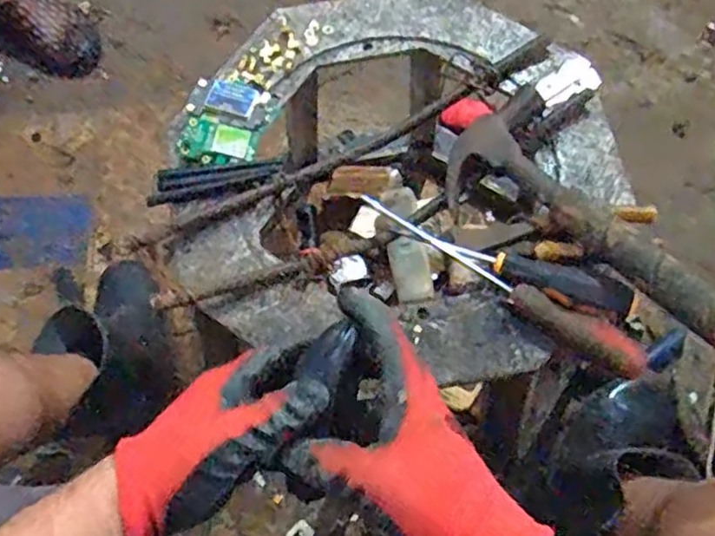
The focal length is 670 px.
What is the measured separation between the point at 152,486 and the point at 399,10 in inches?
19.36

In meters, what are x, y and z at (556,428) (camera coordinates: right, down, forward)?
(0.242, 0.196, 0.809)

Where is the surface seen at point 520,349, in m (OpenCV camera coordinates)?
(0.128, 0.064, 0.522)

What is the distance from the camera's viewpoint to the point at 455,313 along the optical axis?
537 mm

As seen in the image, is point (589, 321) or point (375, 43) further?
point (375, 43)

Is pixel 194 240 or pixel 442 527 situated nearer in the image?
pixel 442 527

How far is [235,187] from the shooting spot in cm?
58.1

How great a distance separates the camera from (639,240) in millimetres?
486

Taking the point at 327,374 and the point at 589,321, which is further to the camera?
the point at 589,321

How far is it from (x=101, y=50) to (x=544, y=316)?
0.887 m

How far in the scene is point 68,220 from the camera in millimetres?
965

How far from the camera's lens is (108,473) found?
0.376m

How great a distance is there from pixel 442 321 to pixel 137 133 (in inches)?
26.96

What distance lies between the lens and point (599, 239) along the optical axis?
19.40 inches

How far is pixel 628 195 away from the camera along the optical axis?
0.564 metres

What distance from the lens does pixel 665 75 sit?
1014mm

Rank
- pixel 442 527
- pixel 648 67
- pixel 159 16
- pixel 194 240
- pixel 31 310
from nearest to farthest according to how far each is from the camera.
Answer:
pixel 442 527
pixel 194 240
pixel 31 310
pixel 648 67
pixel 159 16

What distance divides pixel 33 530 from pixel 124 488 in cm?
4.8

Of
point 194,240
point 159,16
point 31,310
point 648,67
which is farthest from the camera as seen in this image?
point 159,16

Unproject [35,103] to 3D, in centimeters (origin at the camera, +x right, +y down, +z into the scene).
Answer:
(-50.0, -25.5, 103.4)

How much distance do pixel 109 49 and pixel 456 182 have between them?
76.9 cm

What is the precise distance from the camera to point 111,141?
3.309ft

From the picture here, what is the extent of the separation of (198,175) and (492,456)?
0.477m
